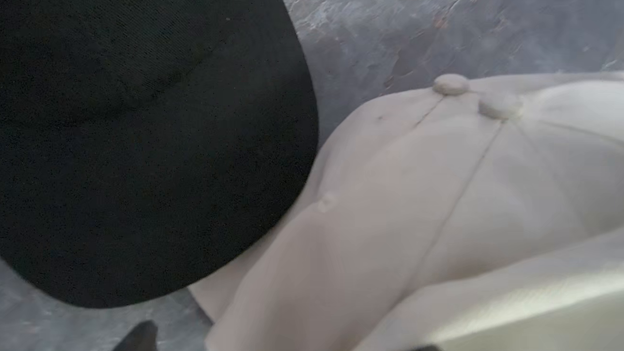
If I add a logo on one half, which half makes it overlap the black cap at (65, 24), left or right? left
From the camera's view, which way would the brim have to be slid to move it toward the gripper, right or left? right
